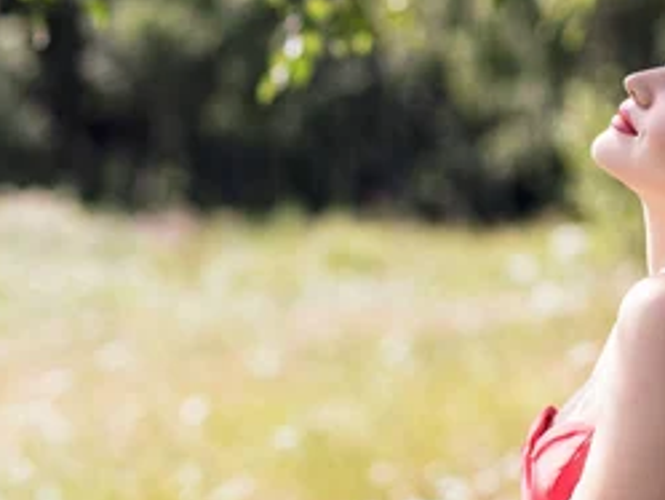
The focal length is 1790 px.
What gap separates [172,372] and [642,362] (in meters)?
10.6

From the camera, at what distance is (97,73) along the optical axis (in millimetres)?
41459

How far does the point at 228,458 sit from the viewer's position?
333 inches

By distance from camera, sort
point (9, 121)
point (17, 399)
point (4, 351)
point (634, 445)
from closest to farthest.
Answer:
point (634, 445), point (17, 399), point (4, 351), point (9, 121)

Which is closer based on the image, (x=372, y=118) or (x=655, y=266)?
(x=655, y=266)

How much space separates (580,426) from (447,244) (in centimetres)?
2704

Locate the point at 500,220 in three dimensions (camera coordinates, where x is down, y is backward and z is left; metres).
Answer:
(-0.68, -41.50, -3.91)

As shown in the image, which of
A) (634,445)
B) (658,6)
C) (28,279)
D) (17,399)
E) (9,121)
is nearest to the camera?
(634,445)

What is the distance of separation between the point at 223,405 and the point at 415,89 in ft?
103

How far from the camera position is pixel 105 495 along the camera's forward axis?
7.48 metres

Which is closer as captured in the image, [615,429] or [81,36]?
[615,429]

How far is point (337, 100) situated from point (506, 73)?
43.8 feet

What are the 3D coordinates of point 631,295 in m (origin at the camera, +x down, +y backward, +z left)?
(0.05, -1.99, -0.33)

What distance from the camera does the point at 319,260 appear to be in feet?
83.5

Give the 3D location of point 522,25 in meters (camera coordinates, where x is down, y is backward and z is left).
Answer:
(-3.23, -25.65, -2.73)

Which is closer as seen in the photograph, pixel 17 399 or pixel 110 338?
pixel 17 399

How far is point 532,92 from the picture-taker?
95.0 ft

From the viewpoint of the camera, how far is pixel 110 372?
12.9 meters

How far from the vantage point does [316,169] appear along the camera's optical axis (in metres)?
44.1

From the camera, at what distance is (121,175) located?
44.0m

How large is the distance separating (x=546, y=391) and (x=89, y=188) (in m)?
36.5

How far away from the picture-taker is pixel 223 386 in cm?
1166

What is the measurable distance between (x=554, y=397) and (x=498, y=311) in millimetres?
6385
